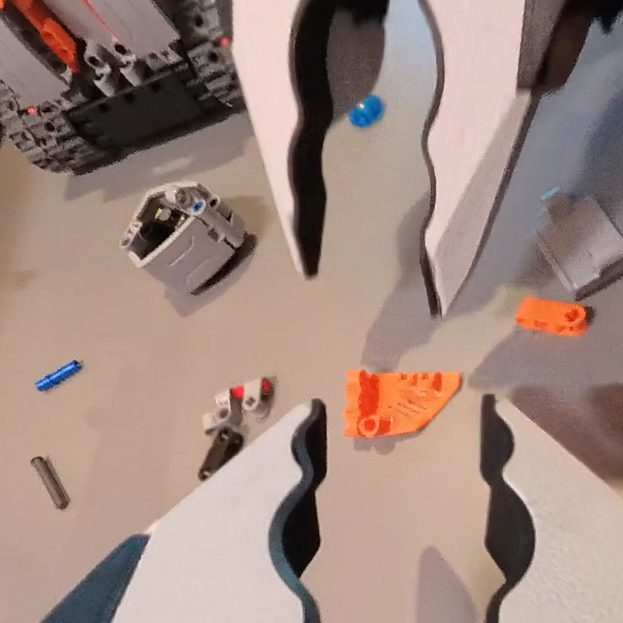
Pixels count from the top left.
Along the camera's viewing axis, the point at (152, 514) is 25.2 centimetres out.
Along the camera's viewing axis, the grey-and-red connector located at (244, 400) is 24.9 centimetres out.
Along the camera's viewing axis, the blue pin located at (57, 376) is 31.9 centimetres out.
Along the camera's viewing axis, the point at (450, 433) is 20.5 centimetres out.
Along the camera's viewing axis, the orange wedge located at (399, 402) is 21.9 centimetres out.
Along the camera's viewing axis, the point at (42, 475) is 28.9 centimetres out.
